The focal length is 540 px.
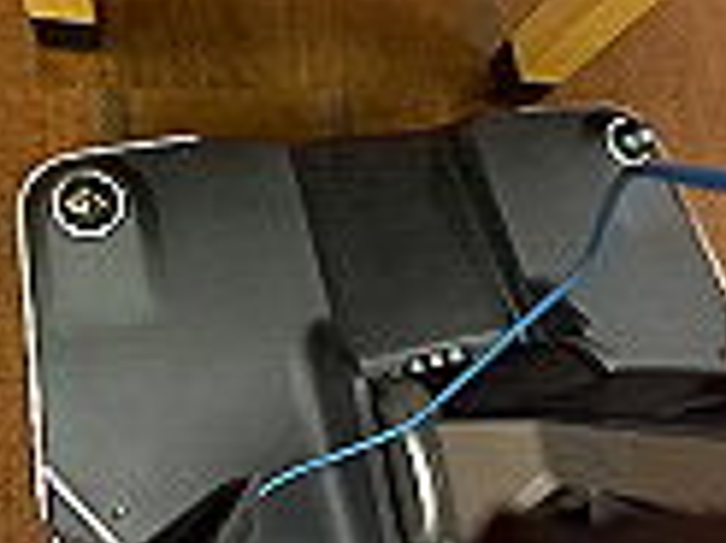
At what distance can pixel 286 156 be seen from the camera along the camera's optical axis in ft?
1.59

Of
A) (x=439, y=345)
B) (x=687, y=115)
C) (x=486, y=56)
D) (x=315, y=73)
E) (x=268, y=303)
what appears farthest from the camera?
(x=687, y=115)

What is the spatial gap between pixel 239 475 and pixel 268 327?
11.3cm

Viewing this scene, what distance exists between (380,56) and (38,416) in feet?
2.39

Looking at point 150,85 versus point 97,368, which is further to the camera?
point 150,85

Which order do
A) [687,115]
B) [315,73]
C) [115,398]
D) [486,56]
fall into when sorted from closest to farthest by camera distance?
[115,398] < [315,73] < [486,56] < [687,115]

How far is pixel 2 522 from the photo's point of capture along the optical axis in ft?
1.92

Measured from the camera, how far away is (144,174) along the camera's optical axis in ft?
1.46

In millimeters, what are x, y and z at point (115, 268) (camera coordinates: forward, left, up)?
(412, 196, 2)

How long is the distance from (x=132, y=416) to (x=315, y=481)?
0.14 meters

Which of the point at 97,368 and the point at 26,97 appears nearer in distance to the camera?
the point at 97,368

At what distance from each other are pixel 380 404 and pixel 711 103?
1076mm

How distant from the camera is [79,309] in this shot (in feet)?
1.30

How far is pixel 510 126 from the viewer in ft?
1.87

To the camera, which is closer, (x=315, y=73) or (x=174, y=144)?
(x=174, y=144)

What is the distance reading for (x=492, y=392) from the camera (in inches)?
14.14

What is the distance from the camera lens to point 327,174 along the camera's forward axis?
1.762ft

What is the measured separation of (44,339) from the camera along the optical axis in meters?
0.38

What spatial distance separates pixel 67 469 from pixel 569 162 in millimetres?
537

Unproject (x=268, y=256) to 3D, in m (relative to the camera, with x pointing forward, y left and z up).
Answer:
(0.450, 0.080, 0.013)

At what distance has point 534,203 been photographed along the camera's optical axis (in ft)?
1.80

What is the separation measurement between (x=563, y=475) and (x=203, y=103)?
690 millimetres

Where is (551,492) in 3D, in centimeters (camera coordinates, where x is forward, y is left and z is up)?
(27.3, -9.4, -11.1)
